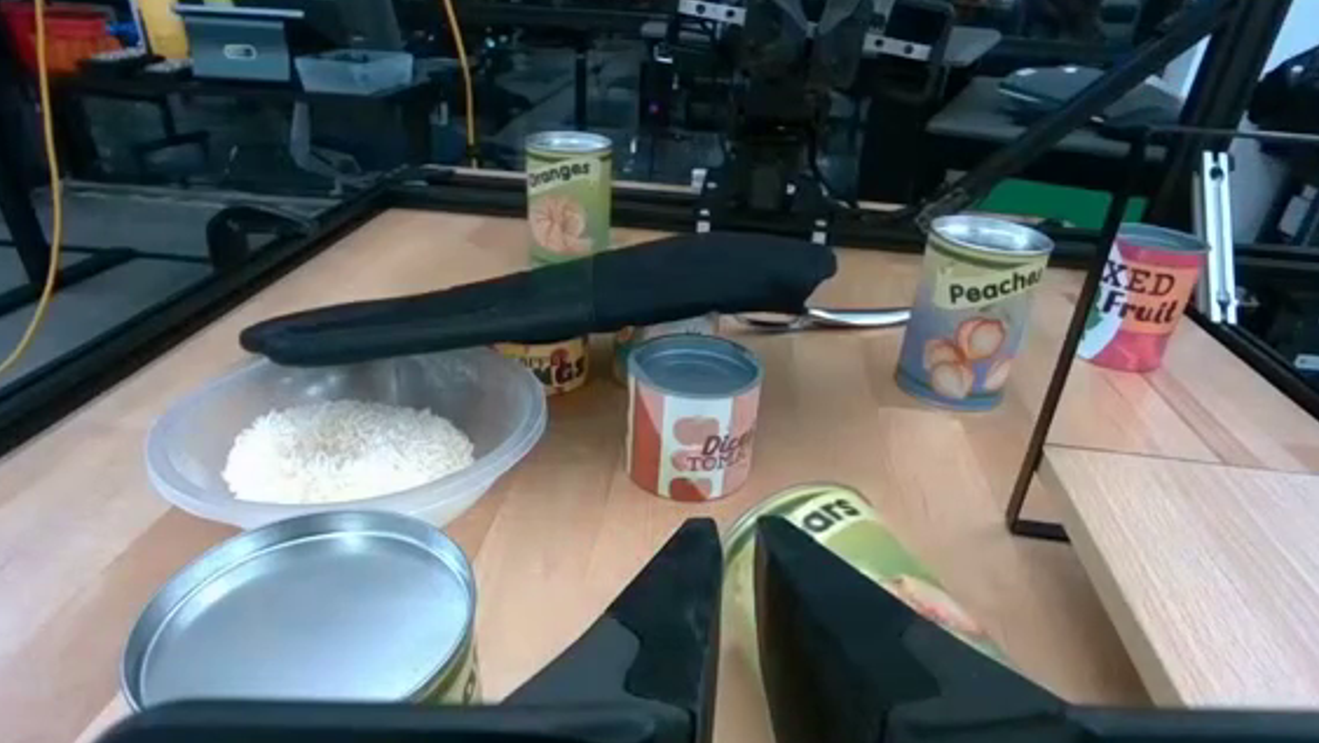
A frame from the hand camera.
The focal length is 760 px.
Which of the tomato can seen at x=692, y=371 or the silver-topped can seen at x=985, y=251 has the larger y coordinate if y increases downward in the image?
The tomato can
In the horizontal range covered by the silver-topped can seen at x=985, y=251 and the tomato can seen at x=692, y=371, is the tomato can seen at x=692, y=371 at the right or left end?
Left
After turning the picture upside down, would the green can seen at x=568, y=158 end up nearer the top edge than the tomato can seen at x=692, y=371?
No
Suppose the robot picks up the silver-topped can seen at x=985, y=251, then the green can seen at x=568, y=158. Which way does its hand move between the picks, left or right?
Left
